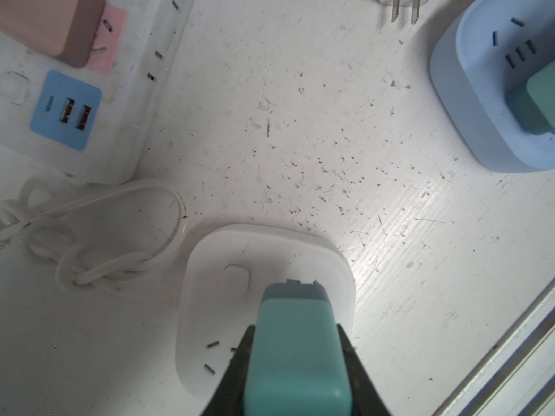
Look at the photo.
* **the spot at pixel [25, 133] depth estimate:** 0.140 metres
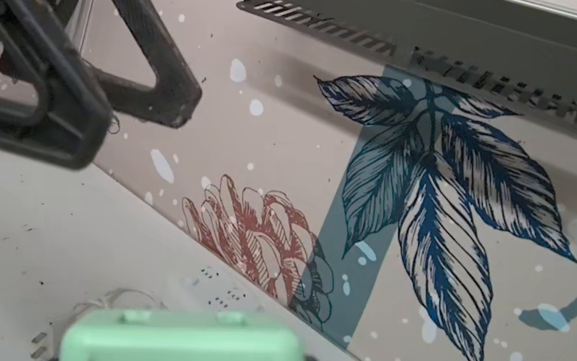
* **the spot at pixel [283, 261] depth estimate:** 0.734 metres
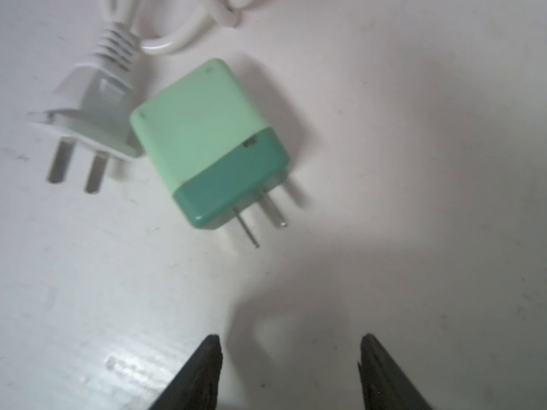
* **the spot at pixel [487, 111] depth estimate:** 0.110 metres
